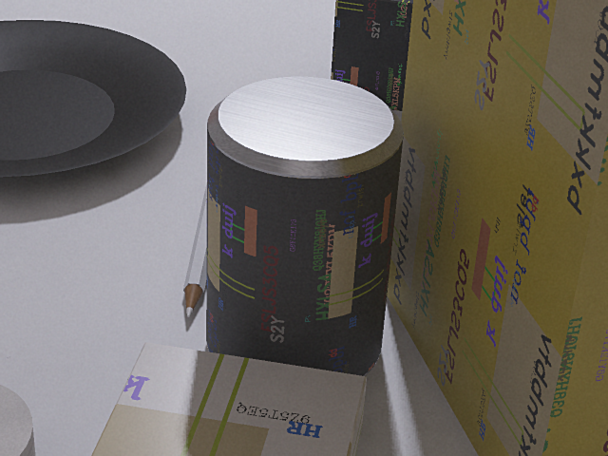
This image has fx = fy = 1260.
[request] Which is closest to the camera between point x=264, y=280 and point x=354, y=37?
(A) point x=264, y=280
(B) point x=354, y=37
[reply] (A)
[request] The can located at x=300, y=222 or point x=396, y=243, farther from camera?
(A) the can located at x=300, y=222
(B) point x=396, y=243
[reply] (B)
[request] Need to know the nearer one: point x=472, y=241 or point x=537, y=28.
(A) point x=537, y=28
(B) point x=472, y=241
[reply] (A)
[request] Say how far the can located at x=300, y=222 is from point x=354, y=37.
(A) 10.4 inches
(B) 17.4 inches
[reply] (A)
[request] Give an estimate of the distance between point x=396, y=243 and point x=537, y=28.
(A) 6.7 inches
(B) 11.9 inches
[reply] (A)
